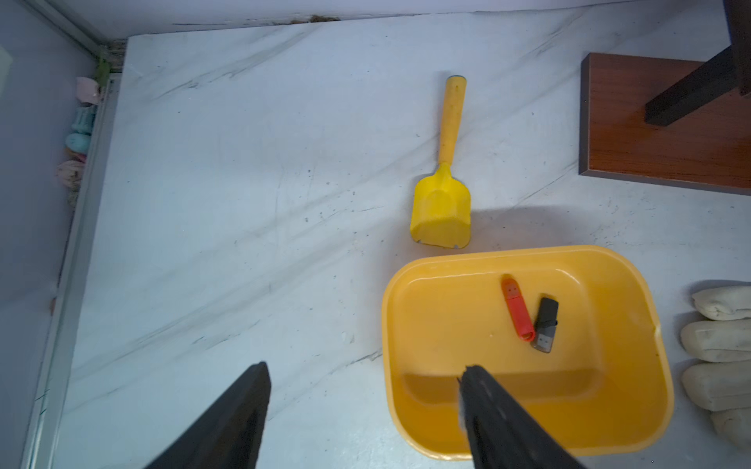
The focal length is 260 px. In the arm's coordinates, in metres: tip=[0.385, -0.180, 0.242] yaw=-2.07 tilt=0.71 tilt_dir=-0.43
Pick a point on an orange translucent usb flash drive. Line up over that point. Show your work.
Orange translucent usb flash drive: at (512, 294)
Spot straight below the gripper: (381, 330)
Offset right in the image: about 0.147 m
Offset up in the image: about 0.033 m
Image right, in the arm's axes = (cos(yaw), sin(yaw)) = (cos(-2.07), sin(-2.07)) = (-0.479, -0.878)
Image up, in the arm's axes = (-sin(yaw), cos(yaw)) = (0.878, -0.479)
Move = offset right * image right + offset up * image up = 0.147 * (-0.479, -0.878) + 0.033 * (0.878, -0.479) = (-0.041, -0.145) m
Target = tip + move = (0.385, -0.180) + (-0.041, -0.145) = (0.344, -0.325) m
Length of the move = sqrt((-0.041)^2 + (-0.145)^2) = 0.151 m
Lined up before moving (within 0.02 m)? 0.151 >= 0.02, so no
